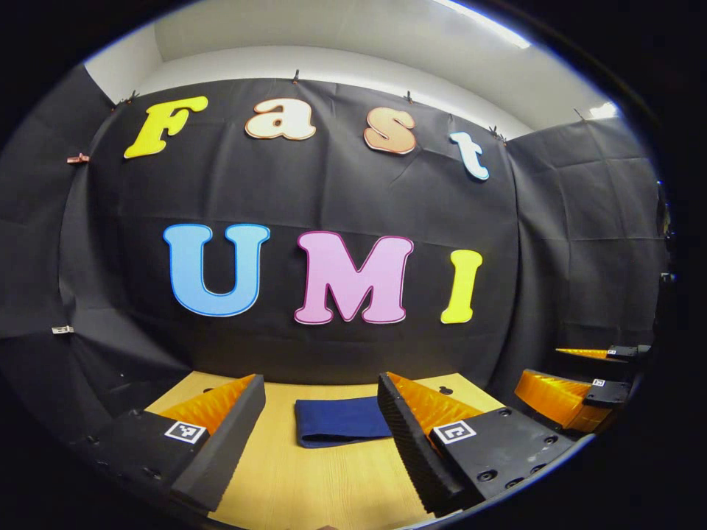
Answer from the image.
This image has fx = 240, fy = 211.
Compute the depth of the dark blue jeans located at x=339, y=420 in camera coordinates. Reply in plain English.
The distance between the camera and the dark blue jeans located at x=339, y=420 comes out to 52.5 centimeters.
Along the viewing direction, how far away is the surface at x=460, y=188? Reply in plain English.
The depth of the surface at x=460, y=188 is 79.7 centimeters.
What depth would a depth sensor at the camera report for the surface at x=302, y=256? Reply in plain English.
Along the camera's viewing axis, the surface at x=302, y=256 is 65.7 centimeters out.
Between the surface at x=479, y=369 and the surface at x=253, y=157, which is nearer the lens? Reply in plain English.
Of the surface at x=479, y=369 and the surface at x=253, y=157, the one nearer the lens is the surface at x=253, y=157.
